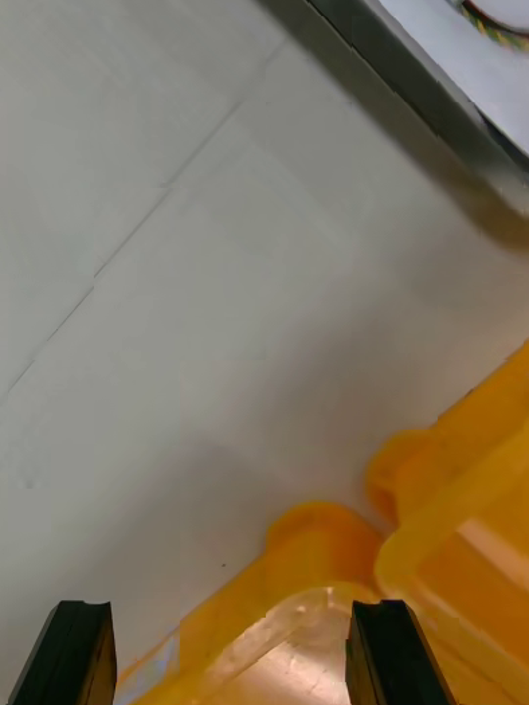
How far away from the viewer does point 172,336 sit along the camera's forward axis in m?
0.237

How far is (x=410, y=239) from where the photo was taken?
22.6cm

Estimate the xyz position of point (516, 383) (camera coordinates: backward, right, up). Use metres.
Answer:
(-0.227, 0.105, -0.013)

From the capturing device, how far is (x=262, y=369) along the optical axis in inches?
9.49

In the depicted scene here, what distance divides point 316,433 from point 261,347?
0.163 ft

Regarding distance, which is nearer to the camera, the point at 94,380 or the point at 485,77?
the point at 485,77

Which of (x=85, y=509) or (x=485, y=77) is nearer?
(x=485, y=77)

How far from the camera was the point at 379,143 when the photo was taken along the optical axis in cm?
21.4

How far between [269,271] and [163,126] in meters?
0.072

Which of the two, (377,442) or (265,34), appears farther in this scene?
(377,442)

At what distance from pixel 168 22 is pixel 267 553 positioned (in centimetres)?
23.7

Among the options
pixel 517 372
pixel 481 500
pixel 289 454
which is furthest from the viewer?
pixel 289 454

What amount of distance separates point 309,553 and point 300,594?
0.107ft

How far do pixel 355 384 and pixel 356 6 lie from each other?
147 mm

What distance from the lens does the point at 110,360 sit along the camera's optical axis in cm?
24.0

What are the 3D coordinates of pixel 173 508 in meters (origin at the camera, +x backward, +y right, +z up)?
(-0.264, -0.046, -0.078)

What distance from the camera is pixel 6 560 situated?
0.276 metres

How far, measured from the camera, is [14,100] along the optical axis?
0.205 metres

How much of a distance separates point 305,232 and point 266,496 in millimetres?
128

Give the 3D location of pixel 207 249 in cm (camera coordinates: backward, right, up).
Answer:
(-22.5, -2.4, 4.4)

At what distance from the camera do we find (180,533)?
0.879ft

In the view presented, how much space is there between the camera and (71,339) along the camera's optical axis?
23.7 cm

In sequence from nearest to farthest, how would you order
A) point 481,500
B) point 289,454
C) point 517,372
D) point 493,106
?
point 481,500 < point 493,106 < point 517,372 < point 289,454
